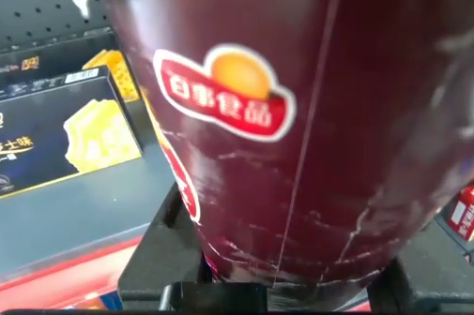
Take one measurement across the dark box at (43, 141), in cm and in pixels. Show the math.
Real size ≈ 10.4 cm
Opposite edges: (27, 83), (55, 180)
Apparent size = √((55 - 27)² + (180 - 83)²) = 101 px
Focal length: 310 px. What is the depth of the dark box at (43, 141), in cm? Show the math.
Distance from the camera = focal length × real size / apparent size = 310 × 10.4 / 101 = 31.9 cm
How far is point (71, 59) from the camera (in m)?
0.39
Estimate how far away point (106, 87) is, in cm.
29.3
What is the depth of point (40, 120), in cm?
28.9
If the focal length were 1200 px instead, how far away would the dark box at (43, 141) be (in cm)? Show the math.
Distance from the camera = focal length × real size / apparent size = 1200 × 10.4 / 101 = 123.6 cm
